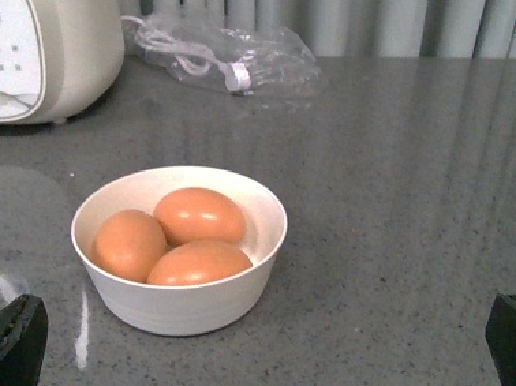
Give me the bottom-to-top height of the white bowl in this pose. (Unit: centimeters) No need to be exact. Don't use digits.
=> Five centimetres
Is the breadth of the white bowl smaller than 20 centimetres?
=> Yep
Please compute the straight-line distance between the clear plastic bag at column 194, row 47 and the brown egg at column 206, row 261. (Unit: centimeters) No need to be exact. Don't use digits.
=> Forty-two centimetres
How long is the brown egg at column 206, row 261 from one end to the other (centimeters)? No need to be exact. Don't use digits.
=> Five centimetres
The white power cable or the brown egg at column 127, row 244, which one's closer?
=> The brown egg
